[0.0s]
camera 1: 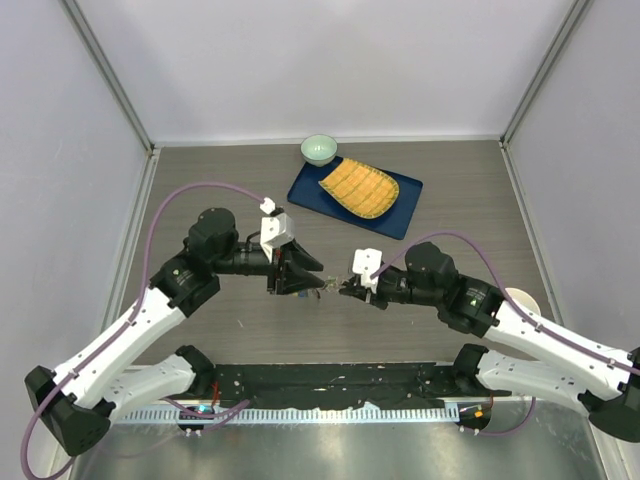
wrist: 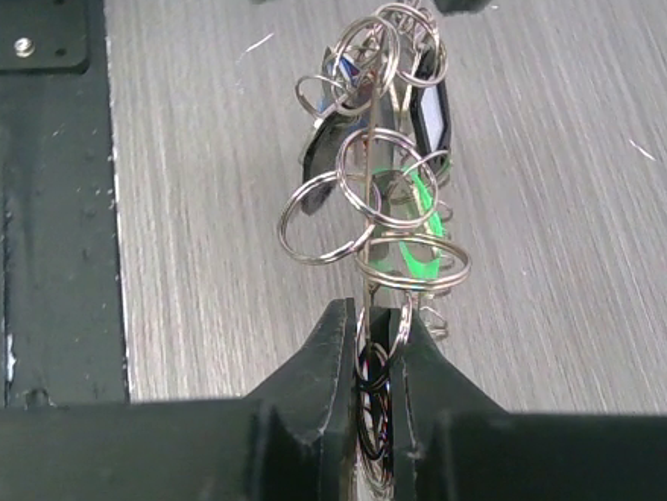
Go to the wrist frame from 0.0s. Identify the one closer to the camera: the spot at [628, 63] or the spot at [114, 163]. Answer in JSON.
{"estimate": "spot at [114, 163]"}

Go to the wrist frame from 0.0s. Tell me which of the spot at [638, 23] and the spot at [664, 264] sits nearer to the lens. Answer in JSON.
{"estimate": "spot at [664, 264]"}

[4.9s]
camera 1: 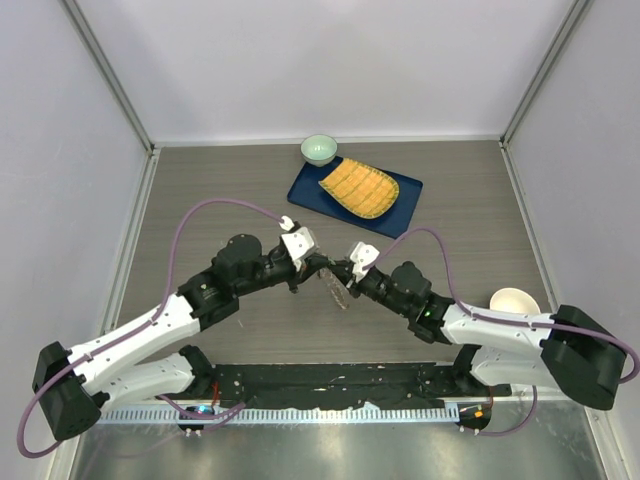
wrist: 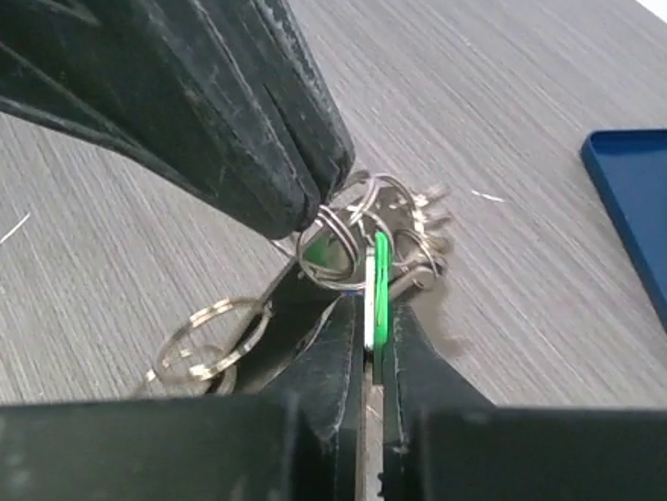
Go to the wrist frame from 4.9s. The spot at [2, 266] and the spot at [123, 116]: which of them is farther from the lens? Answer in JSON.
{"estimate": "spot at [2, 266]"}

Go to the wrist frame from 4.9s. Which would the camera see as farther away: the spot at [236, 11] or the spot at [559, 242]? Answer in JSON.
{"estimate": "spot at [559, 242]"}

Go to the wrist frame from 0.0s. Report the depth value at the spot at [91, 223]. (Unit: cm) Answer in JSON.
{"estimate_cm": 36.8}

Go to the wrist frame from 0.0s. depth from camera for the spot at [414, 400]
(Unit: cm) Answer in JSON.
{"estimate_cm": 8.3}

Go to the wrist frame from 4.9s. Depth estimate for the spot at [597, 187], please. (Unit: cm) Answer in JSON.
{"estimate_cm": 41.5}

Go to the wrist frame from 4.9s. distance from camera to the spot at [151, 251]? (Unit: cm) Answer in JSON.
{"estimate_cm": 35.6}

